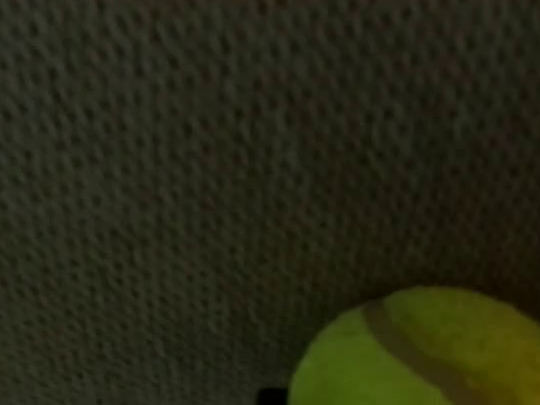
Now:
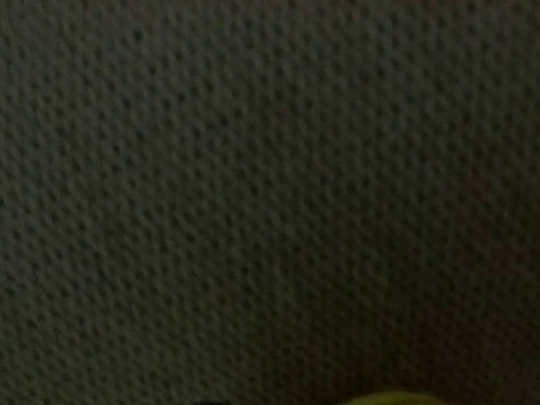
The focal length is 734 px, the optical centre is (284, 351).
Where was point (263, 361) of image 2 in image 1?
[248, 230]
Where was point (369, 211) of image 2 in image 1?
[404, 54]
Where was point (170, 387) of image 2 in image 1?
[134, 250]
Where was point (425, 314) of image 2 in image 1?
[448, 194]
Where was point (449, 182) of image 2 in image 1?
[509, 27]
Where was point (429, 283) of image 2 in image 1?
[460, 156]
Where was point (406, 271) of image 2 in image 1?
[435, 138]
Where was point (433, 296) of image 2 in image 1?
[461, 173]
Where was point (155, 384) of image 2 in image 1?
[116, 244]
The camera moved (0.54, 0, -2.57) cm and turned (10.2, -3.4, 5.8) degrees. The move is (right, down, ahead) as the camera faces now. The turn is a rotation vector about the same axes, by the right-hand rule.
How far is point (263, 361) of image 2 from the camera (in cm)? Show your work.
Same point in image 1: (248, 230)
Lens distortion: small
Without the rotation = (248, 230) rotated by (-10.2, 3.4, -5.8) degrees = (287, 364)
Shift in x = 287 - 263 = 24 px
Pixels from centre = 287 - 284 = 3 px
Depth = (focal length * move right - pixels from centre * move ahead) / shift = (734 * 0.54 - 3 * (-2.57)) / 24 = (396.36 - (-7.71)) / 24 = 404.07 / 24 = 16.8 cm
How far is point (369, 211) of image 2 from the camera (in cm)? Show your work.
Same point in image 1: (404, 54)
Lens distortion: small
Without the rotation = (404, 54) rotated by (-10.2, 3.4, -5.8) degrees = (418, 183)
Shift in x = 418 - 369 = 49 px
Pixels from centre = 418 - 284 = 134 px
Depth = (focal length * move right - pixels from centre * move ahead) / shift = (734 * 0.54 - 134 * (-2.57)) / 49 = (396.36 - (-344.38)) / 49 = 740.74 / 49 = 15.1 cm
